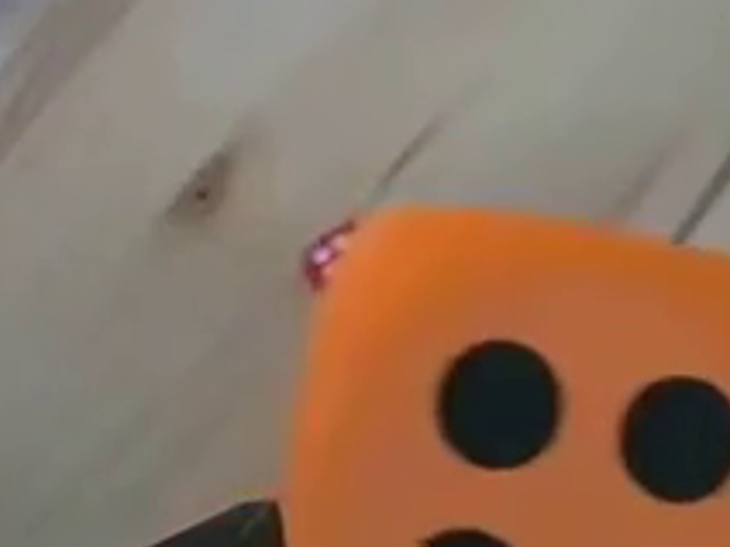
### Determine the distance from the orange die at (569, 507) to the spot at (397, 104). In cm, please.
11.1

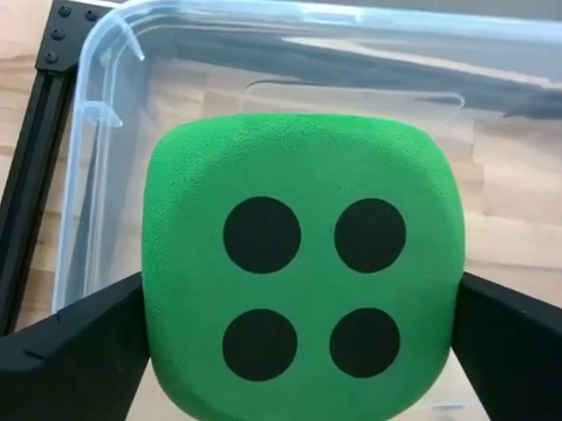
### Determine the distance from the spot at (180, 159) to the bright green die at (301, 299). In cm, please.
4.0

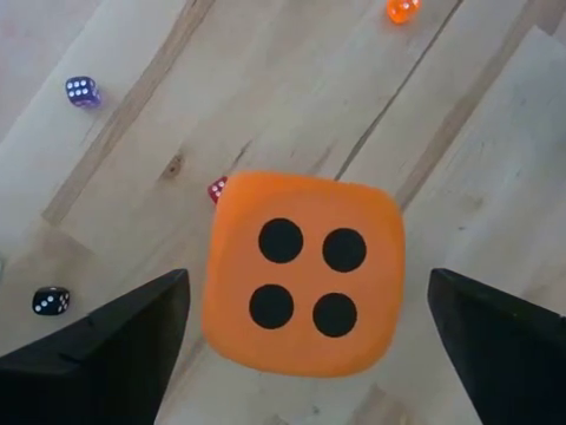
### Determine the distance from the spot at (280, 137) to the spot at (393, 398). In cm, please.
17.0

